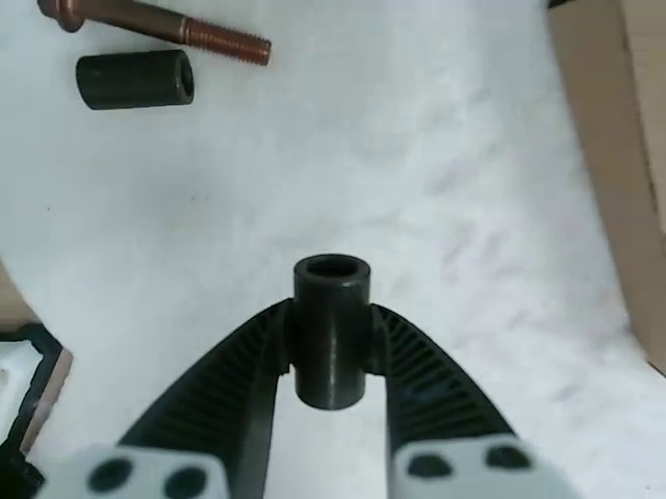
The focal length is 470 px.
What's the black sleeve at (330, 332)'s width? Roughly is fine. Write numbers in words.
Twenty-one millimetres.
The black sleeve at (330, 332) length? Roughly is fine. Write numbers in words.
Forty-two millimetres.
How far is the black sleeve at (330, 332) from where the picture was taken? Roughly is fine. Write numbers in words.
One hundred nineteen millimetres.
